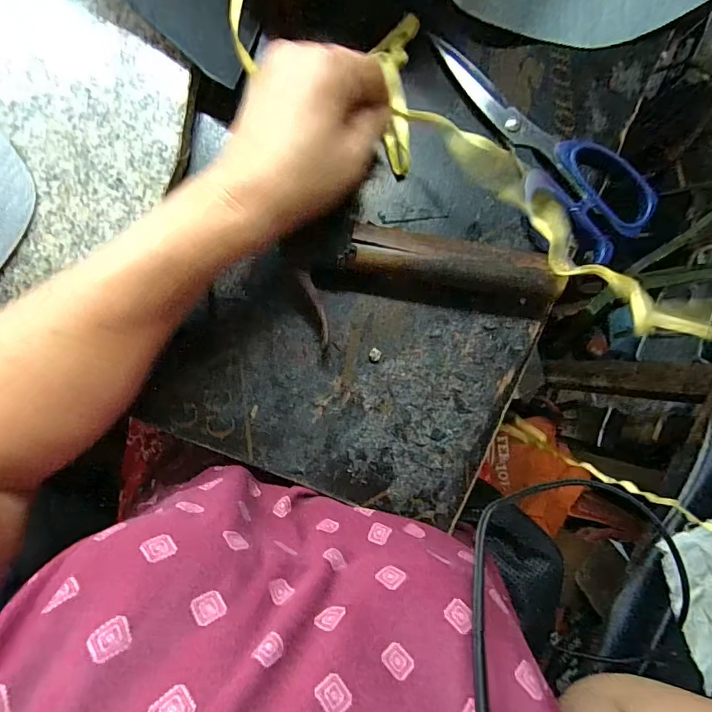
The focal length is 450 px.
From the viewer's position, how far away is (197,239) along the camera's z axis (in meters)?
0.219

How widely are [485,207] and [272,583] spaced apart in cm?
27.3

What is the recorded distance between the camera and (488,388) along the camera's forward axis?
0.315m

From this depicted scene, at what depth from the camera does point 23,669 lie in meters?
0.134

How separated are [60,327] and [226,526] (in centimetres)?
12.8

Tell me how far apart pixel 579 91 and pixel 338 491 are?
321 mm

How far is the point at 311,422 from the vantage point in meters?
0.299

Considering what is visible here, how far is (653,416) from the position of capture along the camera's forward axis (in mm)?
868

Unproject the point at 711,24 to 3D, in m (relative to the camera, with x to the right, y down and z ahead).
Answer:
(0.682, -0.632, 0.979)

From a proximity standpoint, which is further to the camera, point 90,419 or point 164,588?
point 90,419

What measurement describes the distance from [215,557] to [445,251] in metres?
0.220

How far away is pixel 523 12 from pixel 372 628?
1.226ft

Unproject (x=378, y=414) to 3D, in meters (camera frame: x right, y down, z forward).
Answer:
(0.014, 0.042, 0.305)

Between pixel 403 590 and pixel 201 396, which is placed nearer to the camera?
pixel 403 590

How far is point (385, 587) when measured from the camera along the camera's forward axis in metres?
0.211

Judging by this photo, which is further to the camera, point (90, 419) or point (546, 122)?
point (546, 122)

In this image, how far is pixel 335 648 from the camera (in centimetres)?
17.6

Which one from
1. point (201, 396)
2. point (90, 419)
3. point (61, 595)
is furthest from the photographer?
point (201, 396)

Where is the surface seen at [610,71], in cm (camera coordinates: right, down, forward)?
(17.2, -19.2, 33.9)

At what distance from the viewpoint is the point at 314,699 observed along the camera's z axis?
14.9 centimetres

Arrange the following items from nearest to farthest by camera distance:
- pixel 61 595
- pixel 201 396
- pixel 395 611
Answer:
pixel 61 595 < pixel 395 611 < pixel 201 396

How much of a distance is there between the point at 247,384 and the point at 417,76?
237 millimetres

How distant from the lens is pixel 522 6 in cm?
31.2
